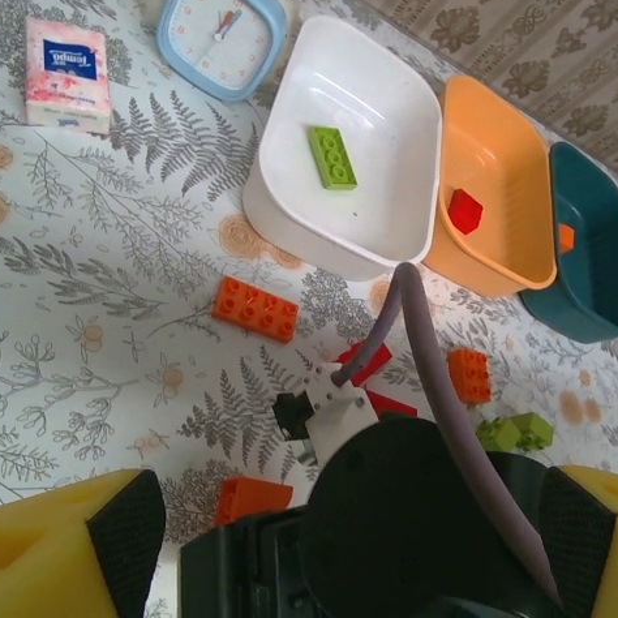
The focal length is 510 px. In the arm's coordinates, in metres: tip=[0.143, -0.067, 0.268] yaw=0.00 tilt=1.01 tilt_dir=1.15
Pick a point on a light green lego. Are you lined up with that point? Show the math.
Light green lego: pixel (329, 149)
Where the gripper would land if it went straight down: (104, 525)
Offset right in the picture ≈ 0.136 m
Offset up in the picture ≈ 0.326 m
Picture right, in the arm's axes = (cos(yaw), sin(yaw)) = (cos(0.00), sin(0.00)) = (1.000, 0.000)
Picture up, in the arm's axes = (-sin(yaw), cos(yaw)) = (0.000, 1.000)
Move = offset right × picture right + offset up × picture up = 0.136 × (1.000, 0.000) + 0.326 × (0.000, 1.000) = (0.136, 0.326) m
Goal = tip + move = (0.143, -0.067) + (0.136, 0.326) = (0.279, 0.259) m
Length of the move = √(0.136² + 0.326²) = 0.353 m
Lined up (within 0.02 m)? 0.353 ≥ 0.02, so no
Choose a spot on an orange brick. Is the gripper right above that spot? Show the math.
Orange brick: pixel (245, 305)
Where the gripper would land if it went straight down: (104, 525)
Offset right in the picture ≈ 0.071 m
Offset up in the picture ≈ 0.153 m
Picture right, in the arm's axes = (cos(yaw), sin(yaw)) = (cos(0.00), sin(0.00)) = (1.000, 0.000)
Picture up, in the arm's axes = (-sin(yaw), cos(yaw)) = (0.000, 1.000)
Move = offset right × picture right + offset up × picture up = 0.071 × (1.000, 0.000) + 0.153 × (0.000, 1.000) = (0.071, 0.153) m
Goal = tip + move = (0.143, -0.067) + (0.071, 0.153) = (0.214, 0.086) m
Length of the move = √(0.071² + 0.153²) = 0.169 m
Lined up (within 0.02 m)? 0.169 ≥ 0.02, so no
